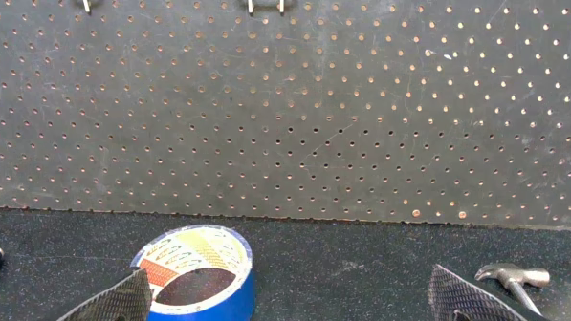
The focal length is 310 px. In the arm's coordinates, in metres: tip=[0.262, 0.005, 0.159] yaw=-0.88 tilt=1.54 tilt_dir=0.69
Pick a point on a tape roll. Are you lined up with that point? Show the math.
Tape roll: at (194, 259)
Spot straight below the gripper: below the picture
Error right in the picture ≈ -0.087 m
Error up in the picture ≈ 0.135 m
Picture right, in the arm's axes = (cos(yaw), sin(yaw)) = (cos(-0.88), sin(-0.88)) = (0.637, -0.771)
Picture up, in the arm's axes = (-sin(yaw), cos(yaw)) = (0.771, 0.637)
Move = error right × picture right + error up × picture up = -0.087 × (0.637, -0.771) + 0.135 × (0.771, 0.637) = (0.049, 0.153) m
Goal = tip + move = (0.262, 0.005) + (0.049, 0.153) = (0.311, 0.158) m
Length of the move = √(0.049² + 0.153²) = 0.161 m
Lined up (within 0.02 m)? 0.161 ≥ 0.02, so no
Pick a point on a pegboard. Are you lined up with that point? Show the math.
Pegboard: at (373, 110)
Spot straight below the gripper: below the picture
Error right in the picture ≈ 0.080 m
Error up in the picture ≈ 0.237 m
Picture right, in the arm's axes = (cos(yaw), sin(yaw)) = (cos(-0.88), sin(-0.88)) = (0.637, -0.771)
Picture up, in the arm's axes = (-sin(yaw), cos(yaw)) = (0.771, 0.637)
Move = error right × picture right + error up × picture up = 0.080 × (0.637, -0.771) + 0.237 × (0.771, 0.637) = (0.234, 0.089) m
Goal = tip + move = (0.262, 0.005) + (0.234, 0.089) = (0.496, 0.094) m
Length of the move = √(0.234² + 0.089²) = 0.250 m
Lined up (within 0.02 m)? 0.250 ≥ 0.02, so no
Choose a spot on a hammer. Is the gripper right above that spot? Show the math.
Hammer: at (507, 272)
Spot straight below the gripper: below the picture
Error right in the picture ≈ 0.191 m
Error up in the picture ≈ 0.125 m
Picture right, in the arm's axes = (cos(yaw), sin(yaw)) = (cos(-0.88), sin(-0.88)) = (0.637, -0.771)
Picture up, in the arm's axes = (-sin(yaw), cos(yaw)) = (0.771, 0.637)
Move = error right × picture right + error up × picture up = 0.191 × (0.637, -0.771) + 0.125 × (0.771, 0.637) = (0.218, -0.068) m
Goal = tip + move = (0.262, 0.005) + (0.218, -0.068) = (0.480, -0.063) m
Length of the move = √(0.218² + (-0.068)²) = 0.228 m
Lined up (within 0.02 m)? 0.228 ≥ 0.02, so no
